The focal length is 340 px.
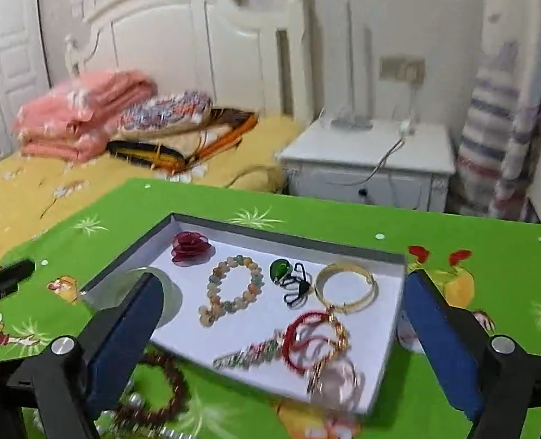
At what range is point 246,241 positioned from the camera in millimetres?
385

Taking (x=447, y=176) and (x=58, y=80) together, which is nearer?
(x=447, y=176)

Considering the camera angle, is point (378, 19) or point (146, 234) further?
point (378, 19)

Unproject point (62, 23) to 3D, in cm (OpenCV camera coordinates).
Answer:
(-139.4, -123.7, 160.9)

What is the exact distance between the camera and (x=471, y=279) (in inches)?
11.77

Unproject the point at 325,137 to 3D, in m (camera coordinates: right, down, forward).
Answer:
(0.185, -0.277, 1.098)

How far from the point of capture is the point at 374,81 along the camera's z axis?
1.144 metres

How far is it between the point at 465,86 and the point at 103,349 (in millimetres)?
1297

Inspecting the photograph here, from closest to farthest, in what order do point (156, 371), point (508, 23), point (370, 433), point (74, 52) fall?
1. point (370, 433)
2. point (156, 371)
3. point (508, 23)
4. point (74, 52)

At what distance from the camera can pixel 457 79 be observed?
100.2cm

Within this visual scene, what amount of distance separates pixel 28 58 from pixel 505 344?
8.710 feet

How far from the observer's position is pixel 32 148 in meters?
1.354

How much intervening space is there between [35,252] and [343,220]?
1.465 ft

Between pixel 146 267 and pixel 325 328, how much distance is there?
0.220m

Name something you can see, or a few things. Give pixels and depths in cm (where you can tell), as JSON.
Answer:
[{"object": "pale jade bangle", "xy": [168, 291]}, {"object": "shallow grey-rimmed white tray", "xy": [271, 237], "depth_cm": 36.6}, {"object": "dark red beaded bracelet", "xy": [168, 394]}, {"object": "gold bangle", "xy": [346, 286]}, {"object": "tan beaded bracelet", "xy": [230, 288]}]

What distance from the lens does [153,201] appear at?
0.515 m

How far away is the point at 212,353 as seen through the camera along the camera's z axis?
27.2 cm

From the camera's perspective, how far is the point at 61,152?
1.254 metres
